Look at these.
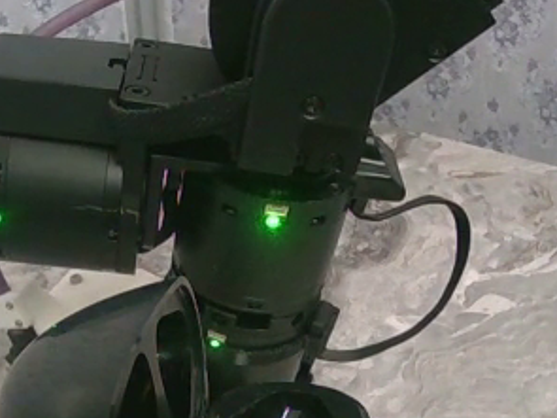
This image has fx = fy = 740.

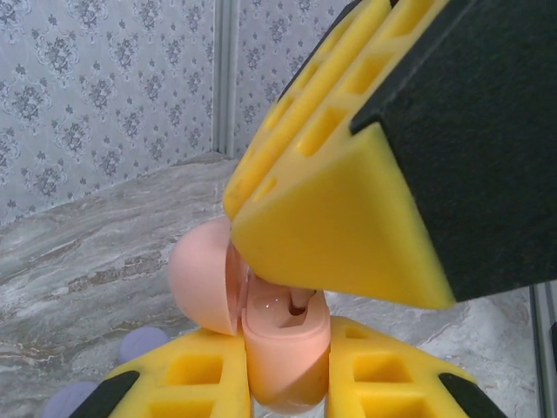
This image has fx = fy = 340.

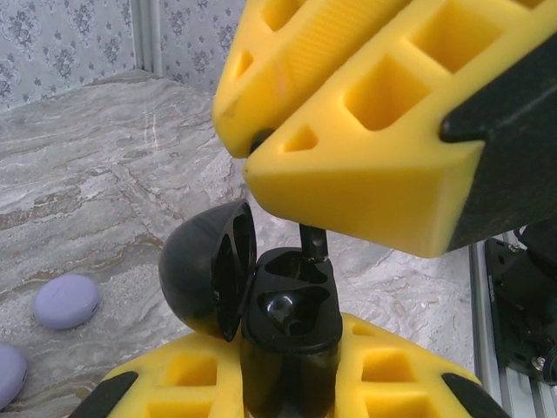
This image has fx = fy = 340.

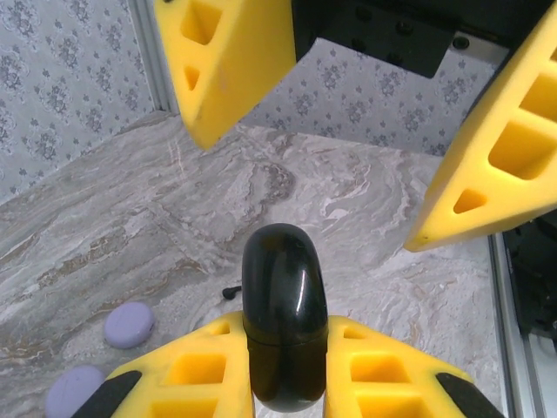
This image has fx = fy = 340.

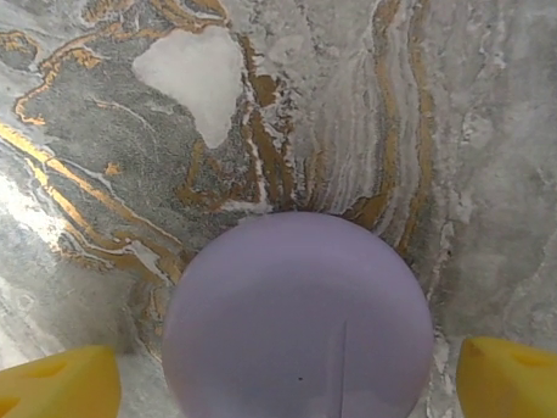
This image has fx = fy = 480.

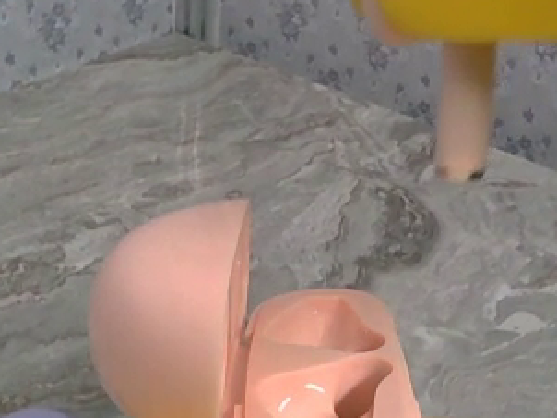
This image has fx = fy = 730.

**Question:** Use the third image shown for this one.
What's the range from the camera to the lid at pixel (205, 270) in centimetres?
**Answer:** roughly 6.5 cm

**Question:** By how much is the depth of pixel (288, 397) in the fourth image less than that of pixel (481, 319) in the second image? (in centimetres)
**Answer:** 37.4 cm

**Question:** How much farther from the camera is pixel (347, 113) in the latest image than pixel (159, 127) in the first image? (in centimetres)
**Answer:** 51.4 cm

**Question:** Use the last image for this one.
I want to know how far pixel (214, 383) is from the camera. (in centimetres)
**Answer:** roughly 6.9 cm

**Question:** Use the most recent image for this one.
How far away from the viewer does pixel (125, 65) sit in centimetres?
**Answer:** roughly 75.7 cm

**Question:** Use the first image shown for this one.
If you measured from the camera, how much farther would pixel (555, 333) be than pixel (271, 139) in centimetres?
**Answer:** roughly 28.5 cm

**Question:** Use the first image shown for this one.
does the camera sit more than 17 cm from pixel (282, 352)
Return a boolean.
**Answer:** true

